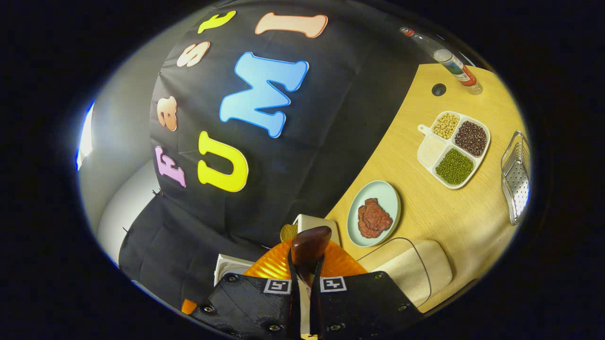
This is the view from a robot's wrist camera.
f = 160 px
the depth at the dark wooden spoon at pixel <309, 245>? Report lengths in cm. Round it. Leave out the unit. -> 9
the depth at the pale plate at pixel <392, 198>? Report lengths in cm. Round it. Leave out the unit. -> 31
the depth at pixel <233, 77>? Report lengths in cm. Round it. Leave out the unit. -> 42
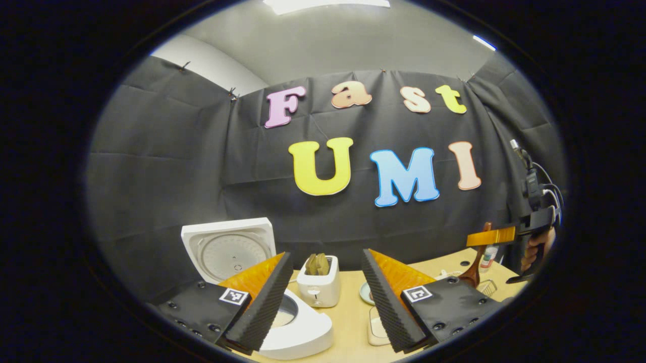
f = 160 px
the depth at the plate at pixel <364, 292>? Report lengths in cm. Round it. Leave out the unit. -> 50
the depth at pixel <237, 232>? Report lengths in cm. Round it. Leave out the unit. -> 35
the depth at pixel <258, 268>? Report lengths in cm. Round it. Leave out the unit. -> 11
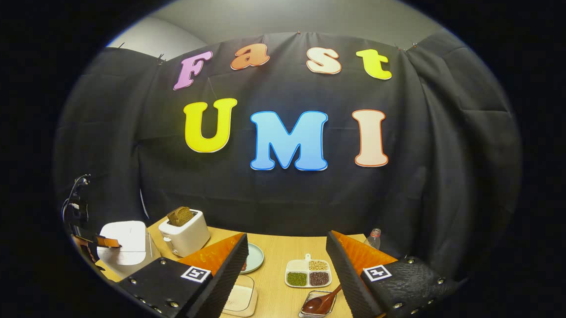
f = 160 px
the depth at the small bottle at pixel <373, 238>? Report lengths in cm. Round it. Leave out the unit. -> 34
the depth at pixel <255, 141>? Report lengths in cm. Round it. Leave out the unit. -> 68
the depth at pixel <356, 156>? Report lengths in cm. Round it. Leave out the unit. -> 65
